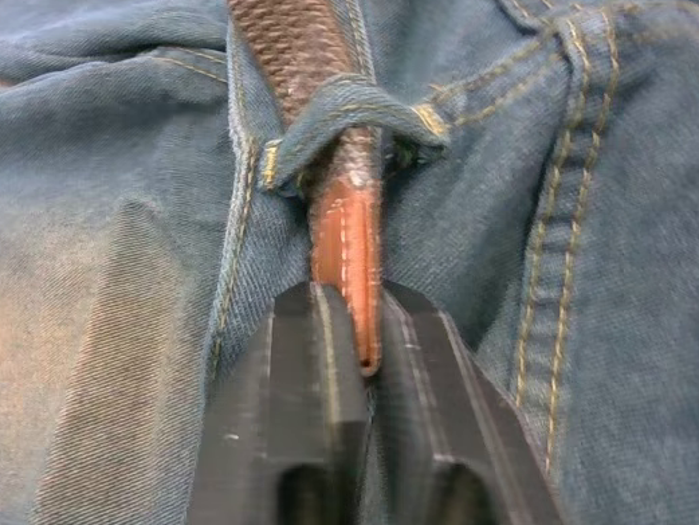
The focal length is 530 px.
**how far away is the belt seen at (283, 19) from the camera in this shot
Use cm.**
11.4 cm

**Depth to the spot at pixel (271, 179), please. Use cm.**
10.2 cm

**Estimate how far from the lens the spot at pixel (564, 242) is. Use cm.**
10.4 cm

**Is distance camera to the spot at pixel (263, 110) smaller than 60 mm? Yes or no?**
no

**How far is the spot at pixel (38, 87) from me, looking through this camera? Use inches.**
5.7 in

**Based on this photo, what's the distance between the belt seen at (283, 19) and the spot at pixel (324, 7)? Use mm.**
9 mm

